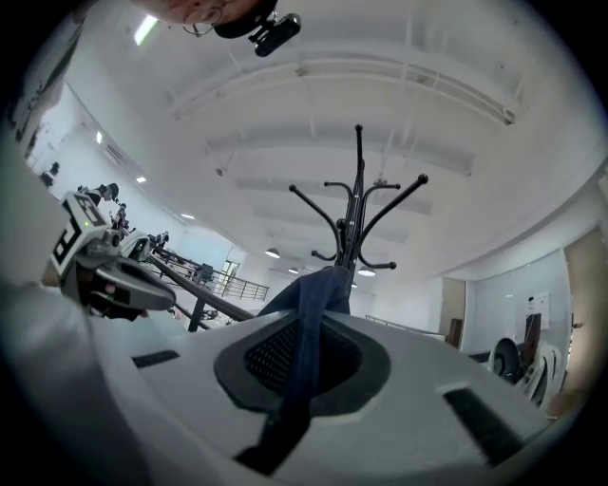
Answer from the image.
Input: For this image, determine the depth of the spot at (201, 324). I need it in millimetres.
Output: Around 791 millimetres.
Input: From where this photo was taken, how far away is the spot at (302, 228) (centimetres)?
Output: Around 517.7 centimetres.
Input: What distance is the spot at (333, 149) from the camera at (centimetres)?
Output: Around 231.8 centimetres.
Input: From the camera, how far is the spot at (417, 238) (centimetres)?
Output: Around 353.8 centimetres.
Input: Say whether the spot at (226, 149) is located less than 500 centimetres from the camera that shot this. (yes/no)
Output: Yes.
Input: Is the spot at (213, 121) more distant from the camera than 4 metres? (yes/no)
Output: No.
